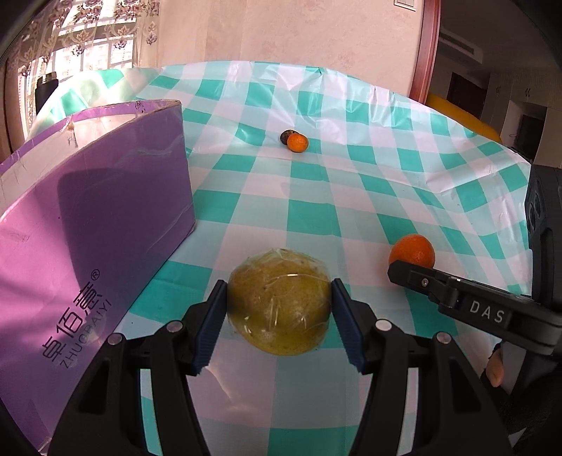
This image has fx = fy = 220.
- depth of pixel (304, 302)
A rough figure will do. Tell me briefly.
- Roughly 9 cm from the viewpoint.
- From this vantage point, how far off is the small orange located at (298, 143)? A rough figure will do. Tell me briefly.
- 35 cm or so.
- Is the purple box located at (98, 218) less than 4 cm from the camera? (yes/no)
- no
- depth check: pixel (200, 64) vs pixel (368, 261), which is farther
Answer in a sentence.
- My answer is pixel (200, 64).
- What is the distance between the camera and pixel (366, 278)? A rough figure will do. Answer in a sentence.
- It's about 18 cm away.
